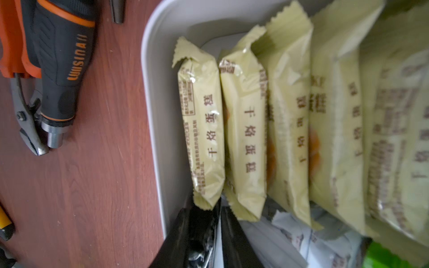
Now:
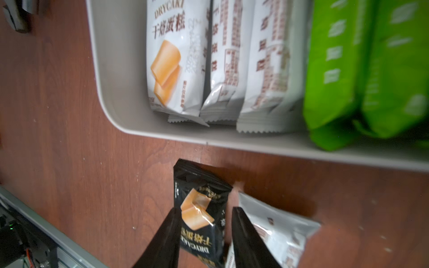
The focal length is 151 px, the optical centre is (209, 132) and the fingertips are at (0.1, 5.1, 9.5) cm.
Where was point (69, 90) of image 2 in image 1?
[99, 208]
